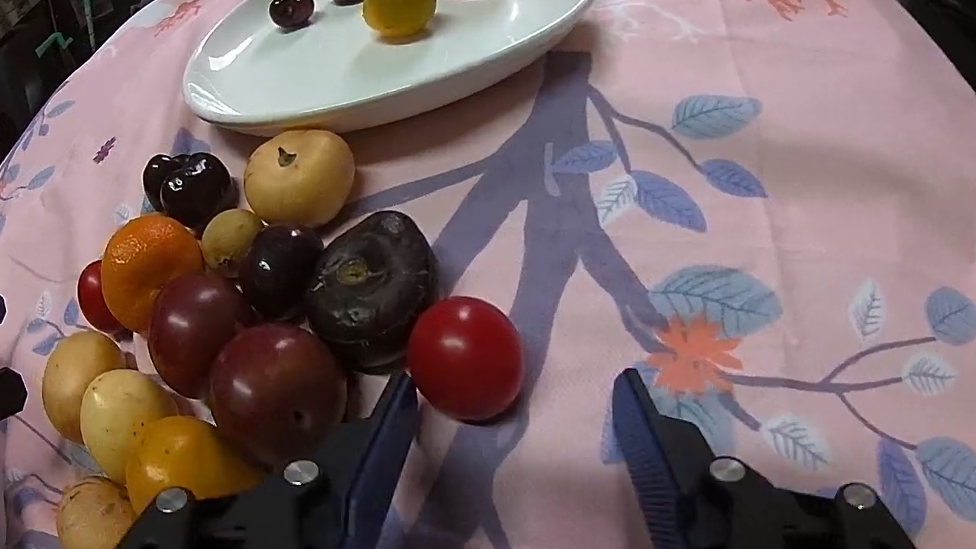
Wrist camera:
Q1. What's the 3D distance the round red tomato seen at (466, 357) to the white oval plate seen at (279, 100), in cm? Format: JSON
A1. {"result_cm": 19.7}

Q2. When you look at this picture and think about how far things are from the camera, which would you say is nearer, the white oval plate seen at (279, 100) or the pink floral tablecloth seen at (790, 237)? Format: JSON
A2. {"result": "pink floral tablecloth"}

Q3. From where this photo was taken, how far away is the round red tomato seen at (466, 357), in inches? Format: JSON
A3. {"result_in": 4.4}

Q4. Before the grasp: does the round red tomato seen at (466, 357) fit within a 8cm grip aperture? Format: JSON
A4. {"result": true}

